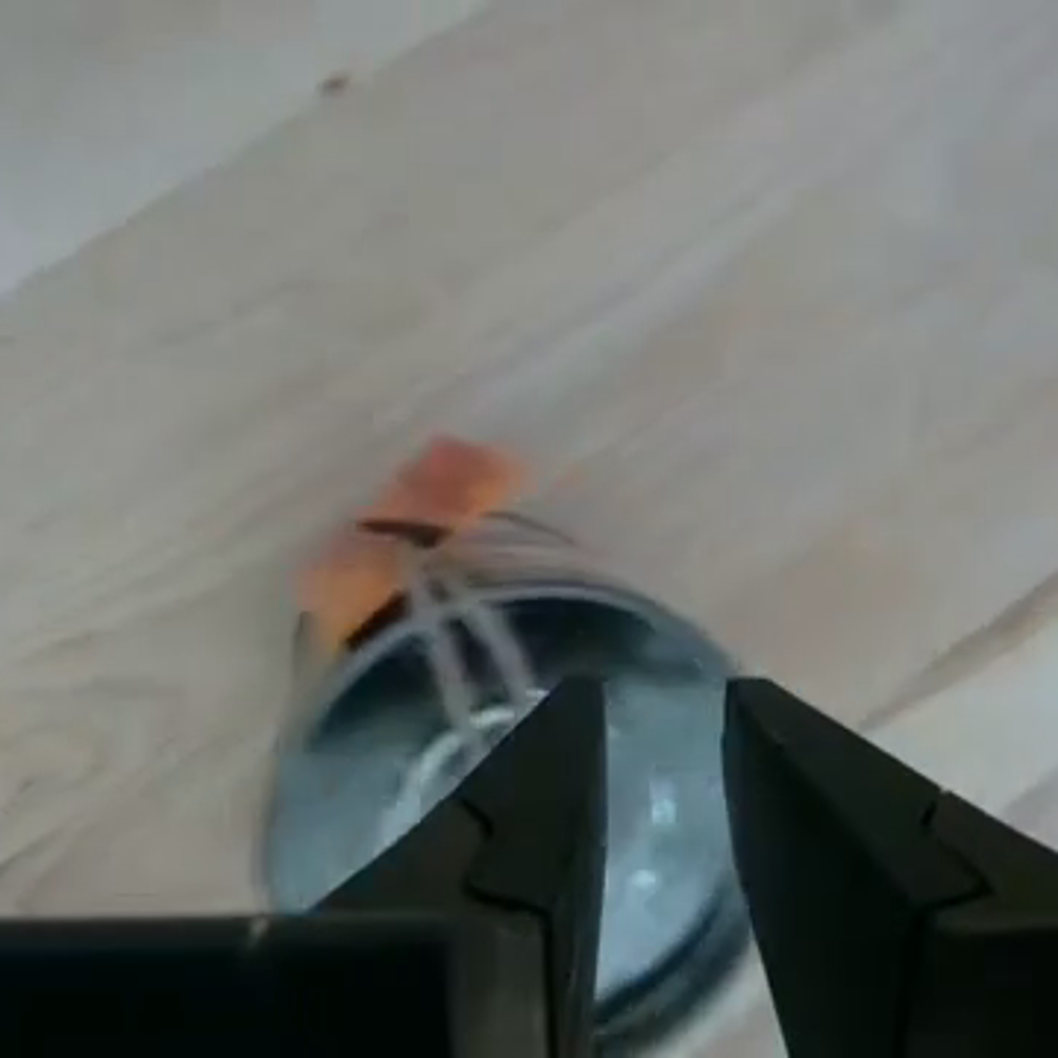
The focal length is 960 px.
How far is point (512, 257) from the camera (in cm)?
20.6
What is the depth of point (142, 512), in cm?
19.6
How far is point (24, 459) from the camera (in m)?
0.189
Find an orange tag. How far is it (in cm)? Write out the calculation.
Pixel: (459, 483)
Opposite edges: (305, 612), (495, 450)
Apparent span = √((495 − 305)² + (612 − 450)²) = 250 px
Actual span ≈ 5.4 cm
Depth = focal length × actual span / apparent span = 960 × 5.4 / 250 = 20.7 cm
